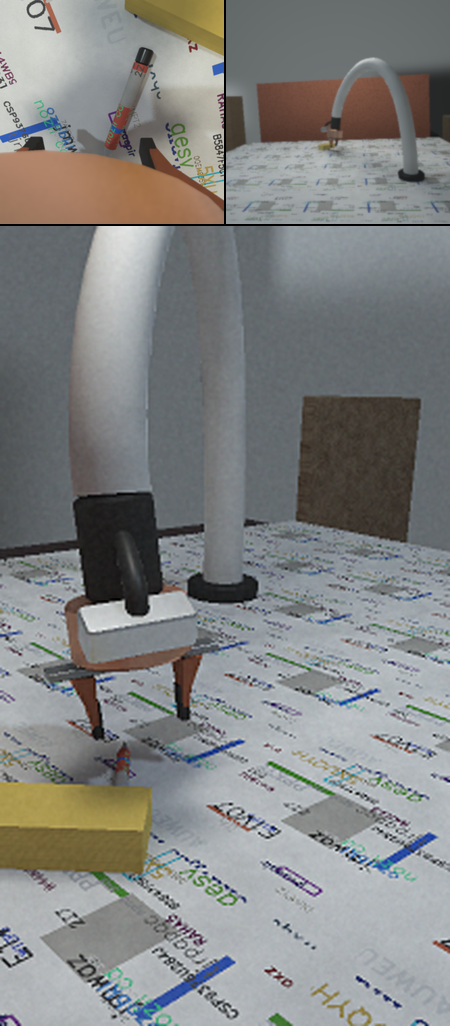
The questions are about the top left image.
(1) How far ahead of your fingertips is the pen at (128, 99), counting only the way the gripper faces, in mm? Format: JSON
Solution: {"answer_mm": 22}
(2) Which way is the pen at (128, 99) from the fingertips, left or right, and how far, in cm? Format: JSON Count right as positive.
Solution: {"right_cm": 2.2}
